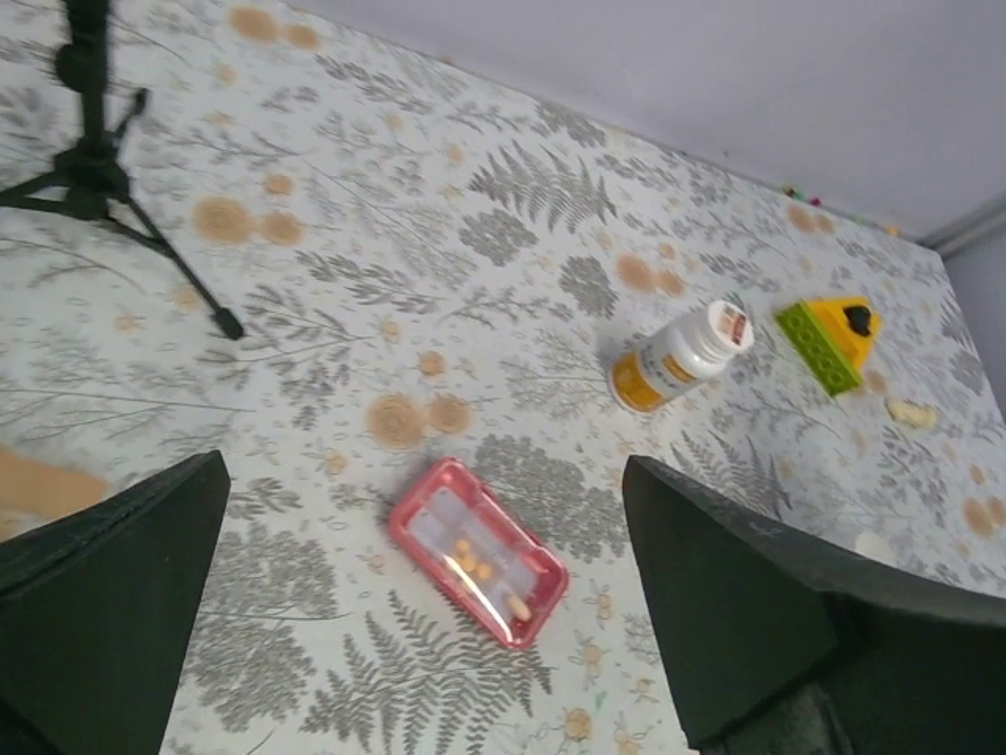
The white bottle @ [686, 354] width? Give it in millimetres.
45
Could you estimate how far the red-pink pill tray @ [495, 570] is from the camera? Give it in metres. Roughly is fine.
0.42
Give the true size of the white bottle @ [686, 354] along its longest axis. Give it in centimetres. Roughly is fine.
11
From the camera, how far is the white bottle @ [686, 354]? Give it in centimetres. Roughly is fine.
47
